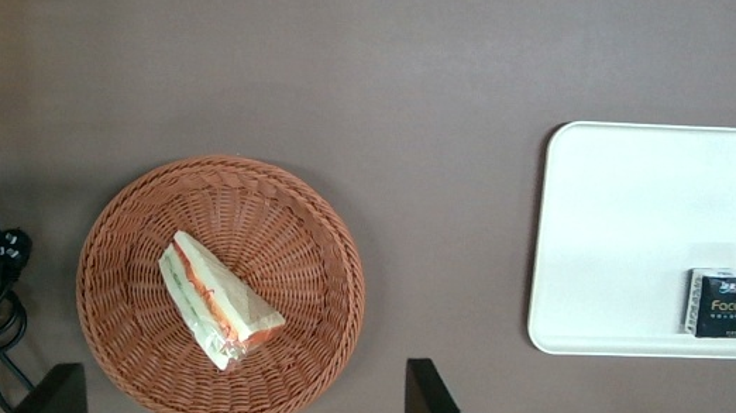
Measure the sideways offset of the reddish-brown woven basket at pixel (261,220) from the jaws. I need it in inches. Answer: 1.8 to the left
How far ahead along the tool axis is the sandwich at pixel (230,319) from the TCP in inches? Leave out the unit. Answer: 12.6
Which way is the sandwich at pixel (230,319) from the fingertips, left or right, and how far in inches? Answer: 2.6 to the left
How far does the TCP still need to travel forward to reach the level of the reddish-brown woven basket at pixel (261,220) in inches? Leave out the unit. Answer: 16.5
